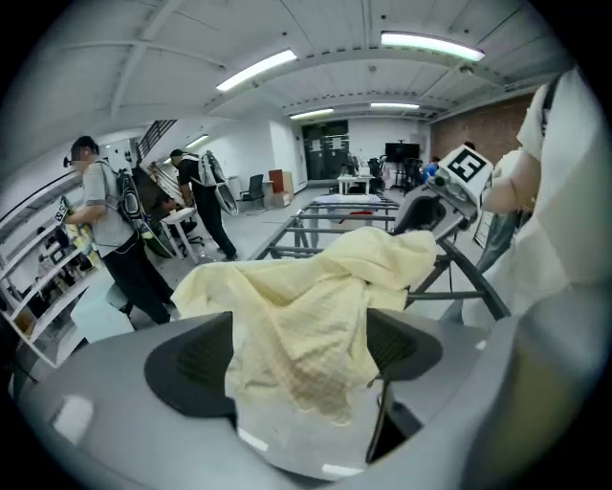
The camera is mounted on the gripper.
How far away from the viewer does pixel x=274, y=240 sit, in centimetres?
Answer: About 37.5cm.
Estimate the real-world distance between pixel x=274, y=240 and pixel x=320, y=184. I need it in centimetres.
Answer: Looks like 637.4cm.
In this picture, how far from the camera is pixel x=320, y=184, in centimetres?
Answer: Roughly 612.9cm.
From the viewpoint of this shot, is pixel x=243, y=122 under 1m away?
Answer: no
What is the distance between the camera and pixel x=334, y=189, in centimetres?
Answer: I'd say 370.4cm.
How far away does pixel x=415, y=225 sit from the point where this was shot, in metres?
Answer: The camera is 0.224m from pixel x=415, y=225.
